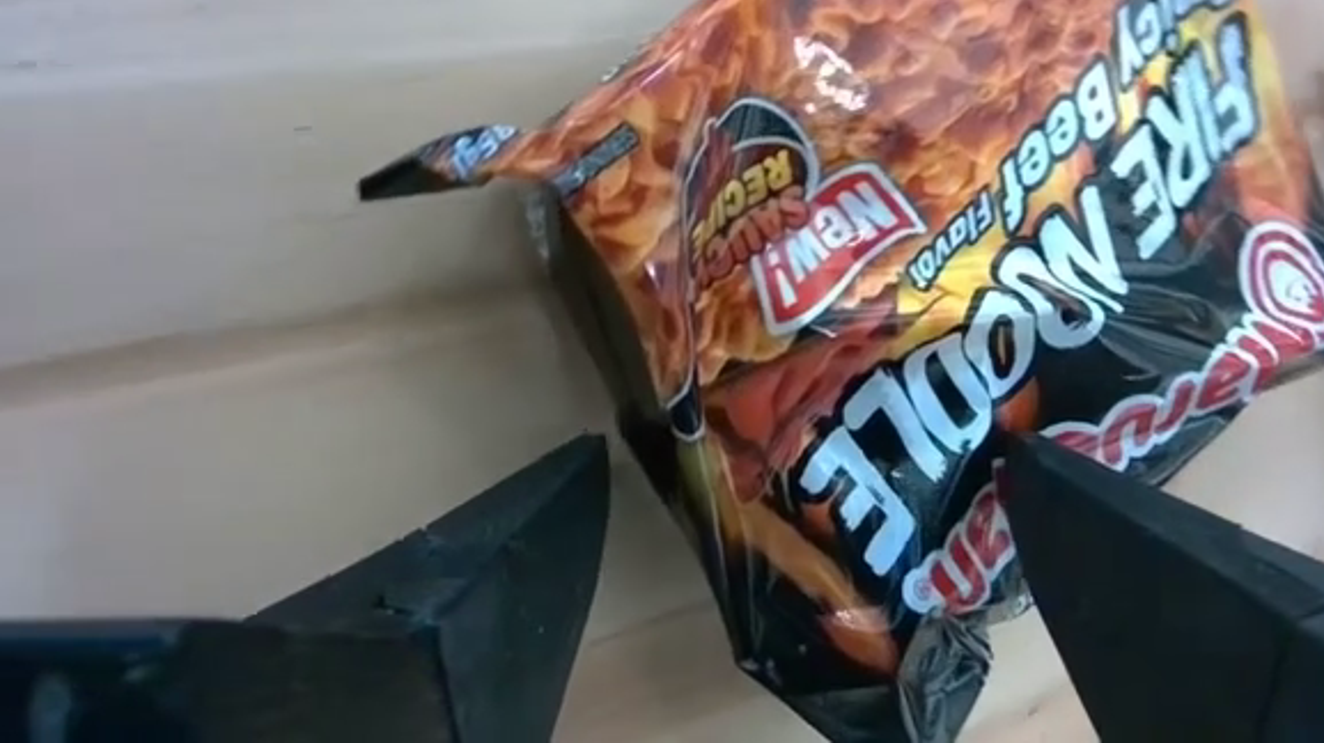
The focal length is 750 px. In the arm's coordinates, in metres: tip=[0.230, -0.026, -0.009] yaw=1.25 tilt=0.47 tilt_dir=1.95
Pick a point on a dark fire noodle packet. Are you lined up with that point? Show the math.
Dark fire noodle packet: at (964, 354)
Going straight down, the gripper lands at: (809, 466)
Gap right in the image ≈ 0.011 m
Gap up in the image ≈ 0.017 m
Image right, in the arm's axes = (cos(yaw), sin(yaw)) = (cos(1.25), sin(1.25)) = (0.315, 0.949)
Image up, in the arm's axes = (-sin(yaw), cos(yaw)) = (-0.949, 0.315)
Move = gap right · image right + gap up · image up = 0.011 · (0.315, 0.949) + 0.017 · (-0.949, 0.315) = (-0.013, 0.016) m
New position = tip + move = (0.230, -0.026) + (-0.013, 0.016) = (0.217, -0.010) m
Length of the move = √((-0.013)² + 0.016²) = 0.021 m
Lined up (within 0.02 m)? 0.021 ≥ 0.02, so no
